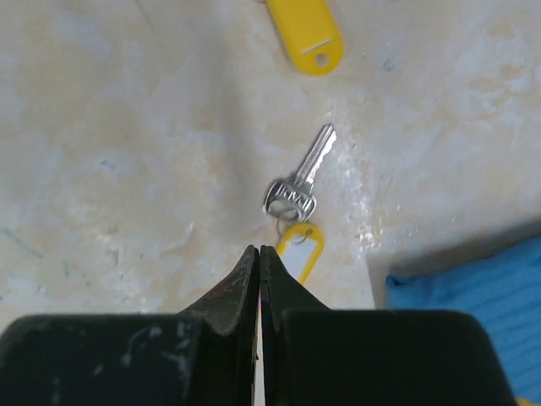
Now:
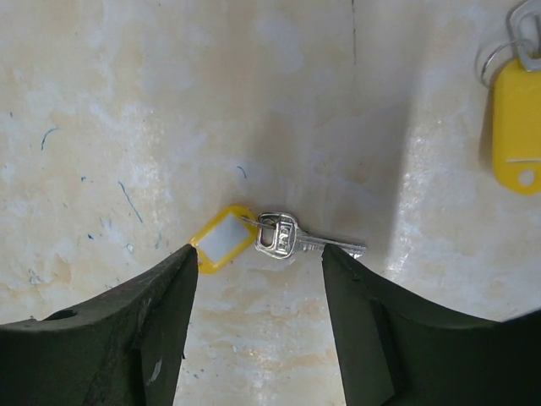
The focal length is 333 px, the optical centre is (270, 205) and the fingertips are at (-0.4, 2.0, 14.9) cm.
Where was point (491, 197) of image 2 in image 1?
[314, 90]
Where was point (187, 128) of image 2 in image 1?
[40, 146]
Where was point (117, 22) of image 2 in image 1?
out of view
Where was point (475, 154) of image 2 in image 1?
[283, 61]
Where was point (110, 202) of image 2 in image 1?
[2, 253]
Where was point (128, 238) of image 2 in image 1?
[36, 281]
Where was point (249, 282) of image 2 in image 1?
[166, 268]
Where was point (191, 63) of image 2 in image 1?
[15, 86]
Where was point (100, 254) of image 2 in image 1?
[17, 310]
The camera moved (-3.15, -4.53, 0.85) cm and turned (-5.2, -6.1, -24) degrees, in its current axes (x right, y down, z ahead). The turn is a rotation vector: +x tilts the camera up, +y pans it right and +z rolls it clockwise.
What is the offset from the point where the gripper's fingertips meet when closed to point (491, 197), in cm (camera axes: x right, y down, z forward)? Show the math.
In image 1: (314, 90)
Lens distortion: small
Without the rotation = (314, 90) rotated by (5.2, 6.1, 24) degrees = (404, 90)
Shift in y = 90 - 197 = -107 px
Pixels from centre = 90 - 205 = -115 px
Depth = (focal length * move down - pixels from centre * move ahead) / shift = (333 * (-4.53) - (-115) * 0.85) / (-107) = (-1508.49 - (-97.75)) / (-107) = -1410.74 / (-107) = 13.2 cm
Right of the camera = (x - centre x) * depth / focal length = (491 - 270) * 13.2 / 333 = 8.8 cm
Down from the camera = (y - centre y) * depth / focal length = (197 - 205) * 13.2 / 333 = -0.3 cm
From the fingertips = (right, down, depth) - fingertips = (8.8, -0.3, 13.2) - (-0.4, 2.0, 14.9) = (9.2, -2.3, -1.7) cm
Is that point where the fingertips would close? no
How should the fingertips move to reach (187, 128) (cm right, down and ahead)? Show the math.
In image 1: (40, 146)
Lens distortion: small
Without the rotation = (40, 146) rotated by (5.2, 6.1, 24) degrees = (129, 40)
Shift in y = 40 - 128 = -88 px
Pixels from centre = 40 - 205 = -165 px
Depth = (focal length * move down - pixels from centre * move ahead) / shift = (333 * (-4.53) - (-165) * 0.85) / (-88) = (-1508.49 - (-140.25)) / (-88) = -1368.24 / (-88) = 15.5 cm
Right of the camera = (x - centre x) * depth / focal length = (187 - 270) * 15.5 / 333 = -3.9 cm
Down from the camera = (y - centre y) * depth / focal length = (128 - 205) * 15.5 / 333 = -3.6 cm
From the fingertips = (right, down, depth) - fingertips = (-3.9, -3.6, 15.5) - (-0.4, 2.0, 14.9) = (-3.5, -5.6, 0.6) cm
Is that point where the fingertips would close? no
